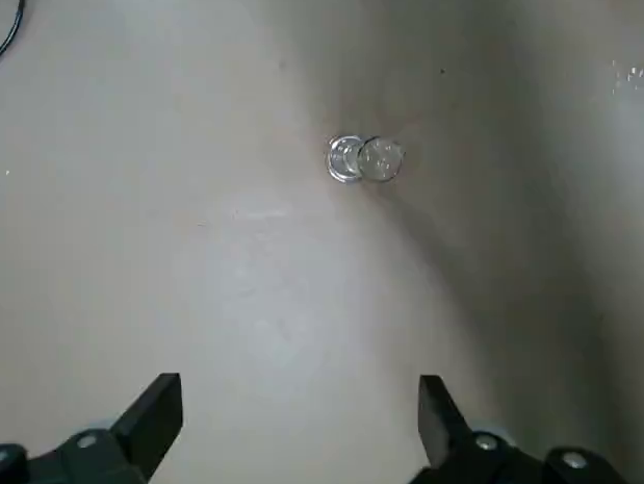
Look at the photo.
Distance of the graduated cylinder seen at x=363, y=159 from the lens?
19.9 in.
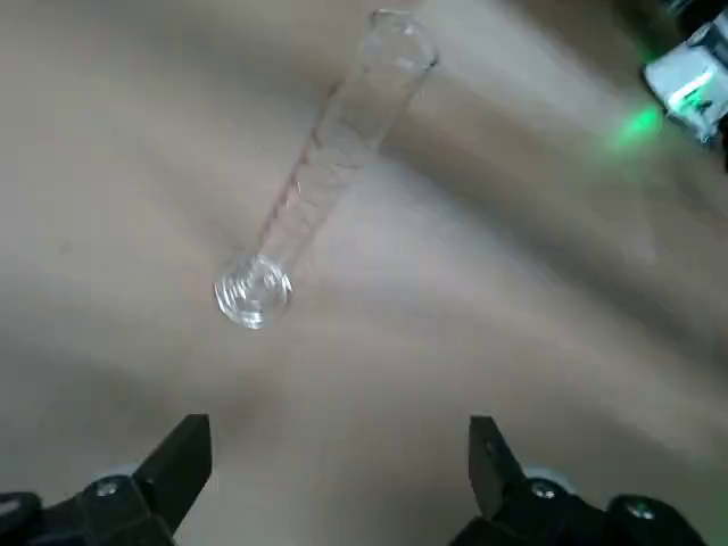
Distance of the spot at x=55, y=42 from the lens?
14.7 in.
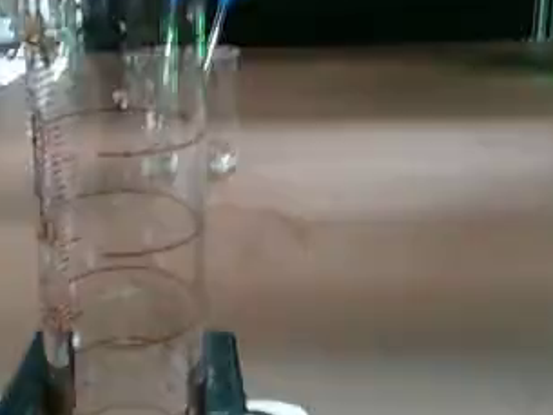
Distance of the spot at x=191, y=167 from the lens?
4.8 in.
